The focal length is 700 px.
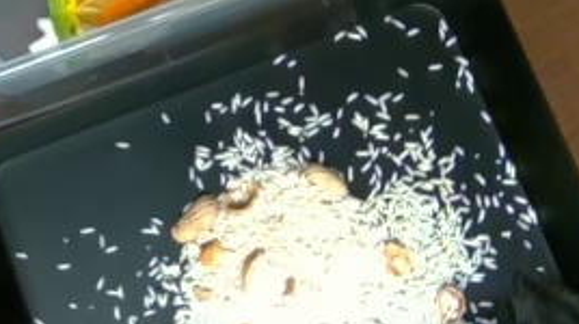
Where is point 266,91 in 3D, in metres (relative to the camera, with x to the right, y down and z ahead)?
(-0.012, -0.035, 0.355)

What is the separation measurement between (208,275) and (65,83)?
118 mm

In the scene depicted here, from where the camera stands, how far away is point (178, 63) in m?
0.348

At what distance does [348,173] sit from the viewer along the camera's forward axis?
14.12 inches

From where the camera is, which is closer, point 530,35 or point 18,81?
point 18,81

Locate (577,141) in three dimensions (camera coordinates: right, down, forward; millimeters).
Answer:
(135, -12, 372)

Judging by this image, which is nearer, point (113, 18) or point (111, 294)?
point (113, 18)

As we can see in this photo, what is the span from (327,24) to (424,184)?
0.090 metres

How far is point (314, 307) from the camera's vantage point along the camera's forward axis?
1.164 feet

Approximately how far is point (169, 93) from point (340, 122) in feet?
0.280

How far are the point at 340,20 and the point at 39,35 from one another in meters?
0.153

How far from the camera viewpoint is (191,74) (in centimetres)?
35.0

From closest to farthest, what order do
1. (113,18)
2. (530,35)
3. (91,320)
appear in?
1. (113,18)
2. (91,320)
3. (530,35)

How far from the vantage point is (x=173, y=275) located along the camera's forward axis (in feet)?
1.140

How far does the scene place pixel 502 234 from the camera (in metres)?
0.366

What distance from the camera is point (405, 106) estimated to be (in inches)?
14.24

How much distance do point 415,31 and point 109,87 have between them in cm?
15.5

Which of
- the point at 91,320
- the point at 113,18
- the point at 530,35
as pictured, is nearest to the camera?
the point at 113,18

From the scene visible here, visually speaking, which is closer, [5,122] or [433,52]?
[5,122]

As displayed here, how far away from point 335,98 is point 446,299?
107 millimetres

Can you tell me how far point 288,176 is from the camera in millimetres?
355

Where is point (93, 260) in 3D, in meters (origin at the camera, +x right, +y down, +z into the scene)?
(-0.097, 0.049, 0.345)

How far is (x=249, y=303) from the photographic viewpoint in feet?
1.150
